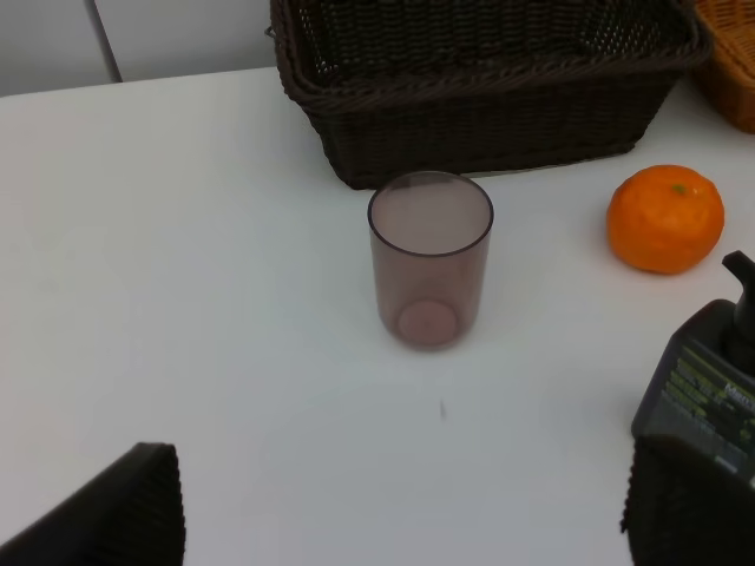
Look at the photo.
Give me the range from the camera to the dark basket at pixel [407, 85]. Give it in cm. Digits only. 47
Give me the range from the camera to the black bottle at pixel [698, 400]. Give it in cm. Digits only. 35
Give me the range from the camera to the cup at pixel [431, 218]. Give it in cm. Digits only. 43
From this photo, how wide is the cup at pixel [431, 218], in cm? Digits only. 6
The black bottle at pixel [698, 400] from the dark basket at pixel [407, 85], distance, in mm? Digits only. 257
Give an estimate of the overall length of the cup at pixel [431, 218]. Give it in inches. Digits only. 4
